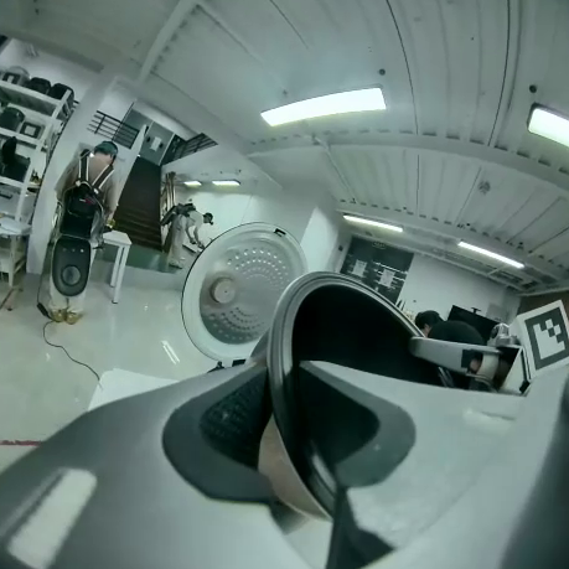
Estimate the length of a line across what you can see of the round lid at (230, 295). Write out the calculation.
Real span ≈ 24.2 cm
Endpoints: (197, 346), (276, 227)
Apparent span = √((276 - 197)² + (346 - 227)²) = 143 px
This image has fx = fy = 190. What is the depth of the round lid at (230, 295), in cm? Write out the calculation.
Depth = focal length × real span / apparent span = 190 × 24.2 / 143 = 32.2 cm
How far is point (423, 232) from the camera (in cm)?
341.1
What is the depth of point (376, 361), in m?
0.17
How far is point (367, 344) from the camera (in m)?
0.18
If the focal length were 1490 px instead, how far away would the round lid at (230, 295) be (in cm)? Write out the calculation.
Depth = focal length × real span / apparent span = 1490 × 24.2 / 143 = 252.2 cm
